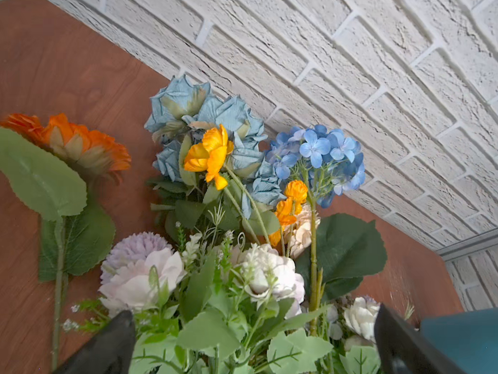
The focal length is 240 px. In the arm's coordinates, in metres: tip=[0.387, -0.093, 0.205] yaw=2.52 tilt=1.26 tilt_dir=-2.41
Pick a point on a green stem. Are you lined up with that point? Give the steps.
Green stem: pixel (61, 222)
Spot straight below the gripper: (157, 364)
Offset right in the picture ≈ -0.097 m
Offset up in the picture ≈ 0.093 m
Picture right, in the arm's axes = (cos(yaw), sin(yaw)) = (cos(2.52), sin(2.52)) = (-0.813, 0.582)
Picture up, in the arm's axes = (-sin(yaw), cos(yaw)) = (-0.582, -0.813)
Move = offset right · picture right + offset up · picture up = -0.097 · (-0.813, 0.582) + 0.093 · (-0.582, -0.813) = (0.025, -0.132) m
Goal = tip + move = (0.387, -0.093) + (0.025, -0.132) = (0.412, -0.225) m
Length of the move = √(0.025² + (-0.132)²) = 0.134 m
Lined up (within 0.02 m)? 0.134 ≥ 0.02, so no
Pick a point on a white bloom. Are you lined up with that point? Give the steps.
White bloom: pixel (128, 291)
Spot straight below the gripper: (157, 364)
Offset right in the picture ≈ -0.035 m
Offset up in the picture ≈ 0.034 m
Picture right, in the arm's axes = (cos(yaw), sin(yaw)) = (cos(2.52), sin(2.52)) = (-0.813, 0.582)
Picture up, in the arm's axes = (-sin(yaw), cos(yaw)) = (-0.582, -0.813)
Move = offset right · picture right + offset up · picture up = -0.035 · (-0.813, 0.582) + 0.034 · (-0.582, -0.813) = (0.009, -0.048) m
Goal = tip + move = (0.387, -0.093) + (0.009, -0.048) = (0.396, -0.141) m
Length of the move = √(0.009² + (-0.048)²) = 0.049 m
Lined up (within 0.02 m)? 0.049 ≥ 0.02, so no
